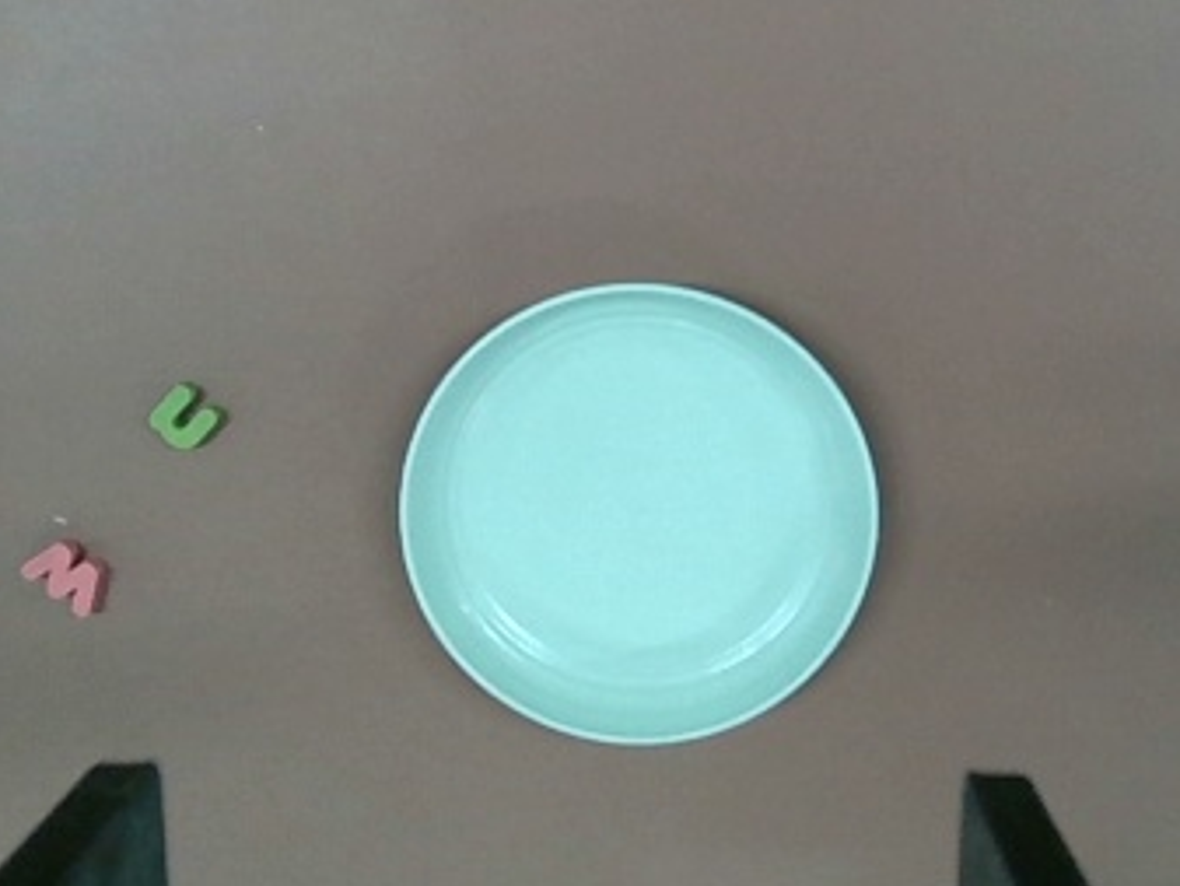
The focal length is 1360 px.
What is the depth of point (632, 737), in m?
0.579
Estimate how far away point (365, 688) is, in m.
0.605
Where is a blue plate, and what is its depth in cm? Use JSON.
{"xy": [635, 499], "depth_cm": 58.1}
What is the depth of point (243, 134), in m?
0.569
